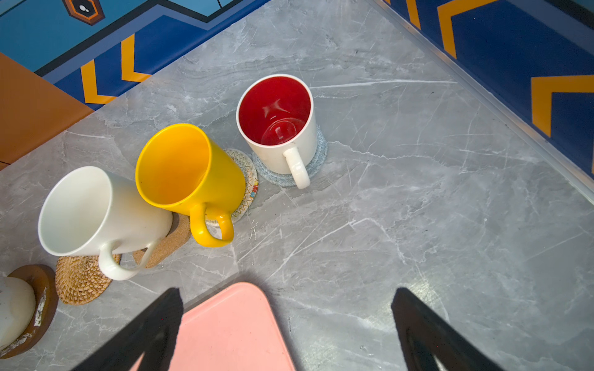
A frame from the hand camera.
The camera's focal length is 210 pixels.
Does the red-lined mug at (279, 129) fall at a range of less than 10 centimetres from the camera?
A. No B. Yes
A
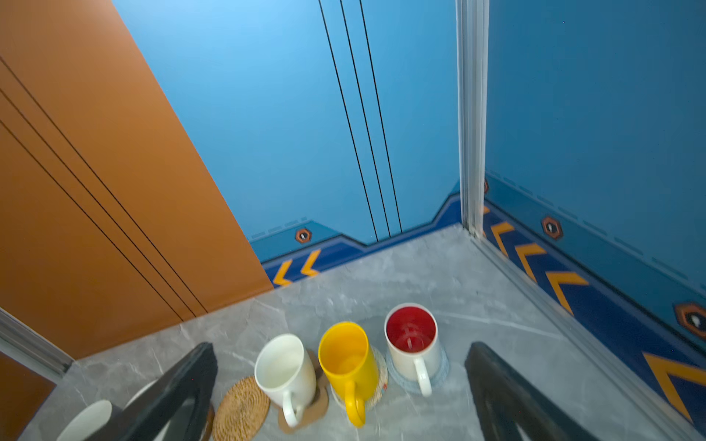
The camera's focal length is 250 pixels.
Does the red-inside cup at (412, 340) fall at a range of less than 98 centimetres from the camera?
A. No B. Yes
B
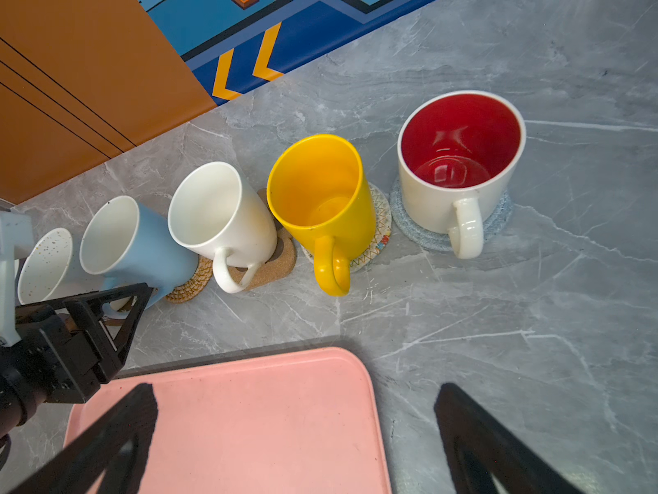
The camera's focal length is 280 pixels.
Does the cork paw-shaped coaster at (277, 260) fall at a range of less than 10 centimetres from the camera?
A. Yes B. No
B
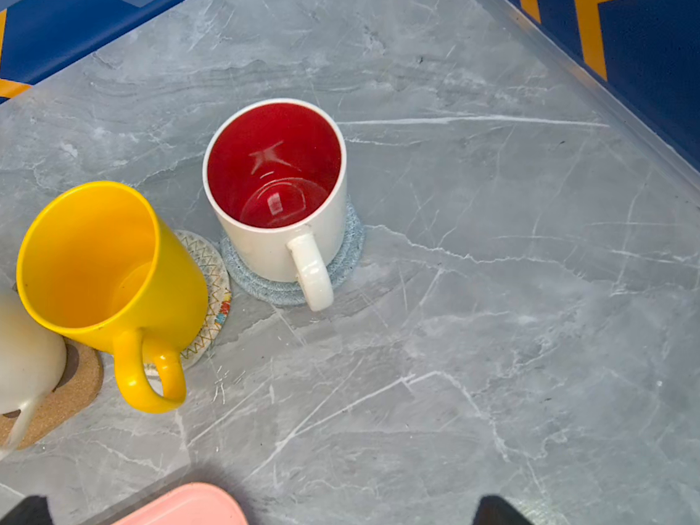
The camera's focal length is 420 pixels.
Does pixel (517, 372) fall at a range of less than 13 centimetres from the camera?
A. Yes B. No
B
